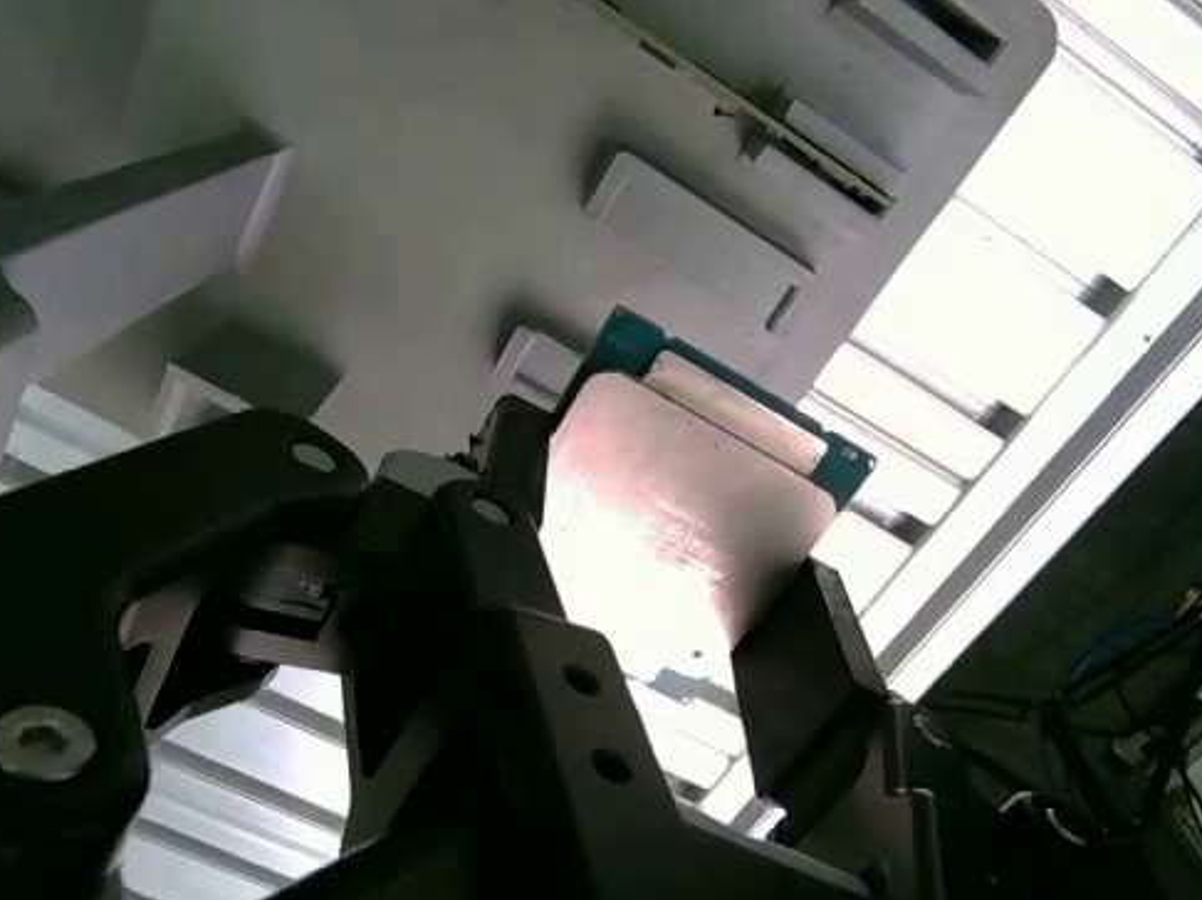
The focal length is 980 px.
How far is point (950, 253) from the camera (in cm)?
24.8
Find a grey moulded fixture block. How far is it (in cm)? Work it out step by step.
Location: (636, 201)
Endpoints: (603, 179), (795, 306)
Apparent span = √((795 − 603)² + (306 − 179)²) = 230 px
Physical span ≈ 5.5 cm
Distance from the camera = focal length × physical span ÷ apparent span = 980 × 5.5 ÷ 230 = 23.4 cm
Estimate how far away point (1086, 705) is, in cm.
131.0
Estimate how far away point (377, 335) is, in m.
0.26
